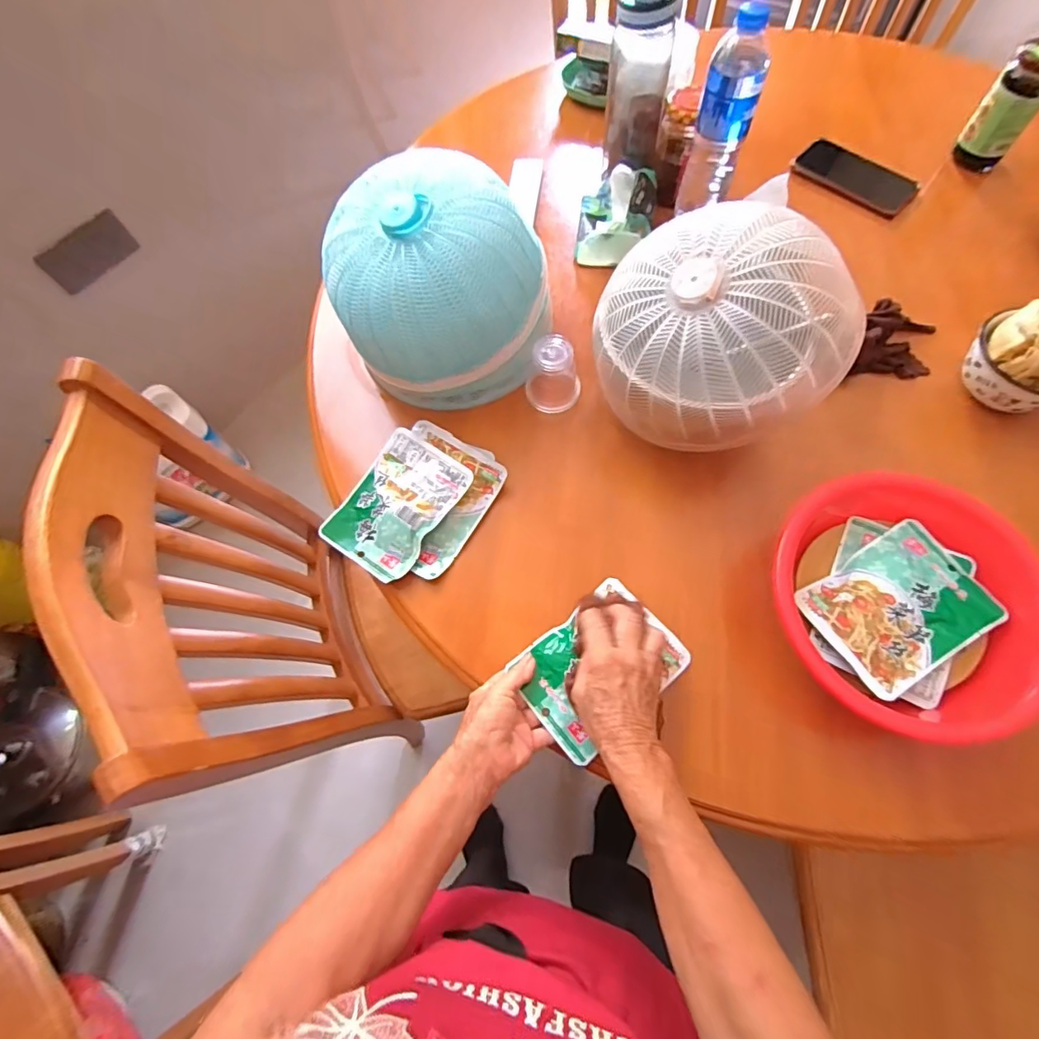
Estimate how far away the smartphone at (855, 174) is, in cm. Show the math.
Edge pixels: (800, 153), (909, 204)
Actual span across the view ≈ 17.3 cm
Apparent span = √((909 - 800)² + (204 - 153)²) = 120 px
Focal length ≈ 520 px
Depth = focal length · actual span / apparent span = 520 · 17.3 / 120 = 75.0 cm
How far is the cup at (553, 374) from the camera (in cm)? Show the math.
Edge pixels: (553, 333), (553, 414)
Actual span across the view ≈ 9.4 cm
Apparent span = 414 - 333 = 81 px
Depth = focal length · actual span / apparent span = 520 · 9.4 / 81 = 60.3 cm
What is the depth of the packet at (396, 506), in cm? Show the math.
Edge pixels: (436, 448), (353, 562)
Actual span across the view ≈ 15.5 cm
Apparent span = √((436 - 353)² + (562 - 448)²) = 141 px
Depth = focal length · actual span / apparent span = 520 · 15.5 / 141 = 57.2 cm
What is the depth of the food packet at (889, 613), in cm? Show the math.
Edge pixels: (851, 517), (997, 627)
Actual span across the view ≈ 16.5 cm
Apparent span = √((997 - 851)² + (627 - 517)²) = 183 px
Depth = focal length · actual span / apparent span = 520 · 16.5 / 183 = 46.9 cm
